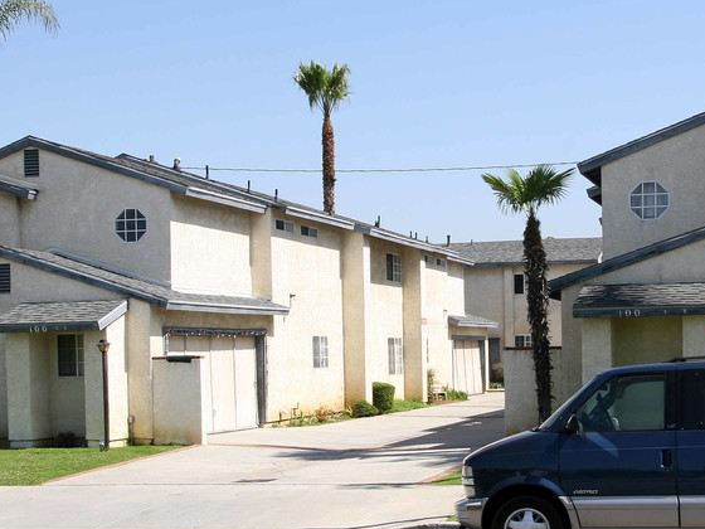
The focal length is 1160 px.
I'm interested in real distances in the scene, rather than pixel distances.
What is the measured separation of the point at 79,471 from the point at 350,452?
513 centimetres

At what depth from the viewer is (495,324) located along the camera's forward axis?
157 ft

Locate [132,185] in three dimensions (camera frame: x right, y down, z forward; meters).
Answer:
(-4.93, -1.77, 26.57)

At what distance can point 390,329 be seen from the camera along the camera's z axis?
121 feet

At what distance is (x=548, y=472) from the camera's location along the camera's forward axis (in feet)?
34.2

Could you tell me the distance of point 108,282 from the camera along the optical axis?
2413 centimetres

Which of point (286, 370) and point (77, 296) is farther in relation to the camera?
point (286, 370)

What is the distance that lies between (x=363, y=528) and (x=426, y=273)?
1061 inches

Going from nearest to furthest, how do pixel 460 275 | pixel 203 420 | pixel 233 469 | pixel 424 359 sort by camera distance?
pixel 233 469, pixel 203 420, pixel 424 359, pixel 460 275

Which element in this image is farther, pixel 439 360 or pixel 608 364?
pixel 439 360

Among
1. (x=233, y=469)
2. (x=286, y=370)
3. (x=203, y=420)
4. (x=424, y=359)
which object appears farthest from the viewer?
(x=424, y=359)

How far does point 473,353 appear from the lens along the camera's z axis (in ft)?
150

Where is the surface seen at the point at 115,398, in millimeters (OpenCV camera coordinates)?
(-4689, 2664, 23411)

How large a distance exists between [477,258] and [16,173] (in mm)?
28836

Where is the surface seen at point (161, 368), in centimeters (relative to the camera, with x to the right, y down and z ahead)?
(-385, 211, 2386)

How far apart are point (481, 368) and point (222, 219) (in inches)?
808

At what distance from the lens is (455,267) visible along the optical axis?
4526cm

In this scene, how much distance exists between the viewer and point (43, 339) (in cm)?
2456

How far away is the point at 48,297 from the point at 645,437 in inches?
670

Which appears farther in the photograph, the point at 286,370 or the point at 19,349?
the point at 286,370

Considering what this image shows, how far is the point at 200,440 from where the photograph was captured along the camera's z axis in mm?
23551

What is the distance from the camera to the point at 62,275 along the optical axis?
24.5m

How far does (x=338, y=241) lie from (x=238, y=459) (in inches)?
547
